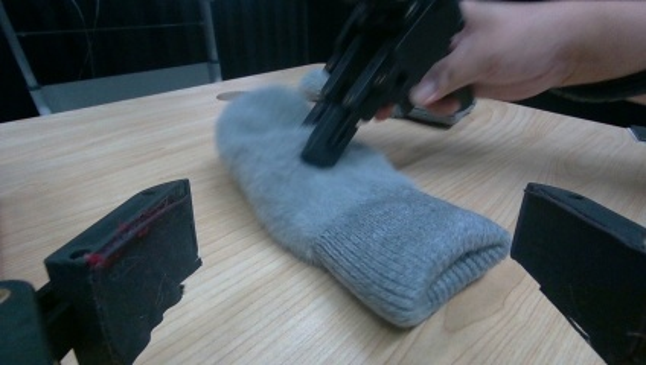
Query: How far away from the viewer does the knit cuff sit in m? Digits only.
Result: 0.141
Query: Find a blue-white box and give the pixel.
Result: No blue-white box visible
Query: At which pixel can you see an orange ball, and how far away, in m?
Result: Not in the image
